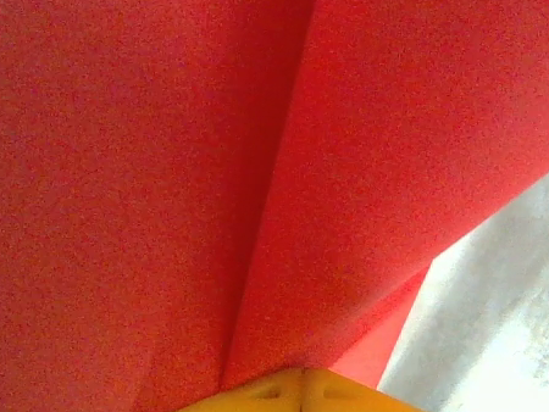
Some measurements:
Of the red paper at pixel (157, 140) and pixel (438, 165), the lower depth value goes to the red paper at pixel (157, 140).
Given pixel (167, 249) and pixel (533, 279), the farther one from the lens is pixel (533, 279).
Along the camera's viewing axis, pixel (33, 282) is fifty-eight millimetres out.
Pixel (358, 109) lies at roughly eighty-one millimetres from the camera.
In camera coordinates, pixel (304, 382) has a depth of eighty-two millimetres.
